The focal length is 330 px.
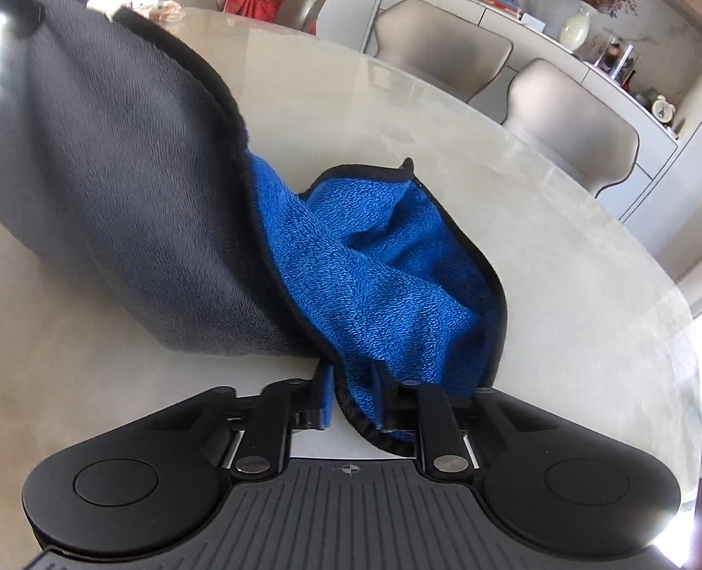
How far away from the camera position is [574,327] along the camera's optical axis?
0.776 feet

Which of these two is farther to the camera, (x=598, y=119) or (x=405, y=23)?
(x=405, y=23)

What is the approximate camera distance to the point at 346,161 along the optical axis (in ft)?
0.922

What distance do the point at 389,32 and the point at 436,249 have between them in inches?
40.84

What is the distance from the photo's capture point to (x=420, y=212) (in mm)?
216

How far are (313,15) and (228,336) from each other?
1.072m

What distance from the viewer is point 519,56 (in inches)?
32.87

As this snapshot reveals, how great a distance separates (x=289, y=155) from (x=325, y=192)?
0.358 feet

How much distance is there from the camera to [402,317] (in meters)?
0.169

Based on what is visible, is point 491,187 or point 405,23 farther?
point 405,23

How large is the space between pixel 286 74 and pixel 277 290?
37.9 centimetres

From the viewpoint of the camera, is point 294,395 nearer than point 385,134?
Yes

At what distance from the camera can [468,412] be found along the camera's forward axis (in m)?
0.084

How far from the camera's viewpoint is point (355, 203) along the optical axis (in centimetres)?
19.0

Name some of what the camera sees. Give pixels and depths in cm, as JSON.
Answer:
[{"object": "towel", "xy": [374, 272], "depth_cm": 17.3}]

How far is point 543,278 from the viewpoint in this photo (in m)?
0.261

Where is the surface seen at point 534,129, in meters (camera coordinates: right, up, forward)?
(0.558, 0.479, 0.826)

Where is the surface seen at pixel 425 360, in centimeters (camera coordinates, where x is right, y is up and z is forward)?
(3.8, -3.9, 16.6)
